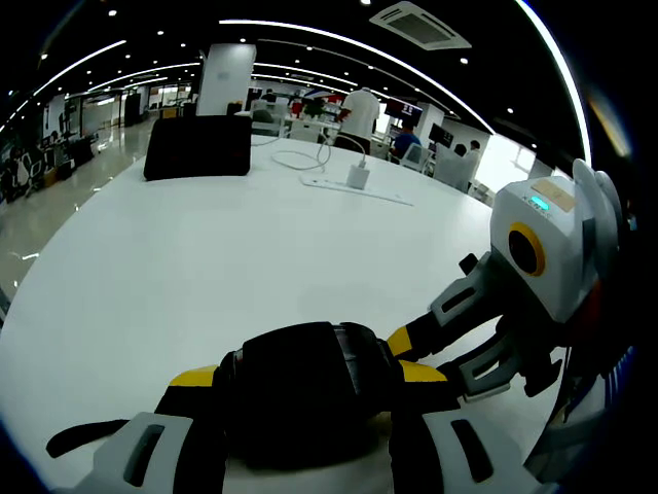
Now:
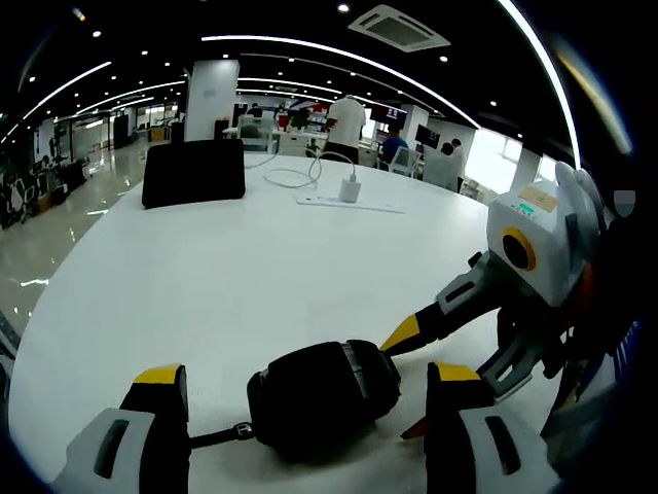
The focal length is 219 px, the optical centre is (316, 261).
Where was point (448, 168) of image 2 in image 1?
[459, 170]
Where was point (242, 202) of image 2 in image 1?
[246, 179]
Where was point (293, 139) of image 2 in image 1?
[305, 126]
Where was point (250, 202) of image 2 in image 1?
[255, 180]
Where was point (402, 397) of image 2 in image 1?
hidden
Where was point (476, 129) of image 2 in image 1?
[491, 134]
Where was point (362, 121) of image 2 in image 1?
[376, 115]
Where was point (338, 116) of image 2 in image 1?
[353, 108]
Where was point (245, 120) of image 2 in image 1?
[258, 105]
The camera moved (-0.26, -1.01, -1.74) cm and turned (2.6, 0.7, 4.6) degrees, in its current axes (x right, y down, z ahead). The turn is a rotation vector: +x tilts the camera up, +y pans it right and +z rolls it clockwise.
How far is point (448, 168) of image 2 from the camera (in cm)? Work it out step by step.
Same point in image 1: (459, 170)
Lens distortion: too large to triangulate
Depth by eye ≈ 140.1 cm
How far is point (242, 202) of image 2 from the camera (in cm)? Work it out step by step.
Same point in image 1: (246, 179)
Lens distortion: too large to triangulate
Depth by eye ≈ 40.9 cm
